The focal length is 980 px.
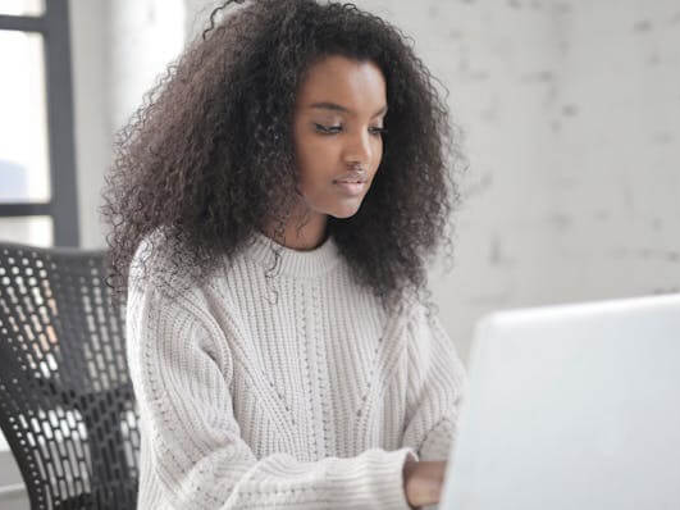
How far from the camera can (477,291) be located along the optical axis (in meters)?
2.61

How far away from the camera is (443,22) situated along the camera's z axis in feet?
8.17

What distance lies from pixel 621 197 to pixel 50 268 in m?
1.58

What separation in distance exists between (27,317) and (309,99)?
59 cm

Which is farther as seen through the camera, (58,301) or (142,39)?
(142,39)

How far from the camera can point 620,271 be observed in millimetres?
2582

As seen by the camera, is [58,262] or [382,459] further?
[58,262]

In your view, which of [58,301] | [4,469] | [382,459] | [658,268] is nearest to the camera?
[382,459]

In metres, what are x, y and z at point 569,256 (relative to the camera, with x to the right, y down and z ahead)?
(0.64, 0.01, 2.73)

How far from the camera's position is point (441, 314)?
255 centimetres

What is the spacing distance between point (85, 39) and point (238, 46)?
1.11 metres

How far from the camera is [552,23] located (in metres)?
2.71

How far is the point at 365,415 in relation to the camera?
4.41 feet

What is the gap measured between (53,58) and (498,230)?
1.22 meters

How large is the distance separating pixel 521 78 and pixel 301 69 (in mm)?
1556

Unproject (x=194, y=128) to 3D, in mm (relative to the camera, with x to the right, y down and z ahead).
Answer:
(-186, -161, 1257)

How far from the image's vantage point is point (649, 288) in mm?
2521

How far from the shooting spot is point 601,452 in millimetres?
805

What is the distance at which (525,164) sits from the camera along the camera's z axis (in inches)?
106

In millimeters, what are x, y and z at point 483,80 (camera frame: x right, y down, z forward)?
(380, -464, 2581)

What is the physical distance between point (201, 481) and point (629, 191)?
1.77m

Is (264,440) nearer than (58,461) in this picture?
Yes

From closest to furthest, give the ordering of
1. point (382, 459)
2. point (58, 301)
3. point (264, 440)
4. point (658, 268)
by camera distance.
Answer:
point (382, 459) < point (264, 440) < point (58, 301) < point (658, 268)
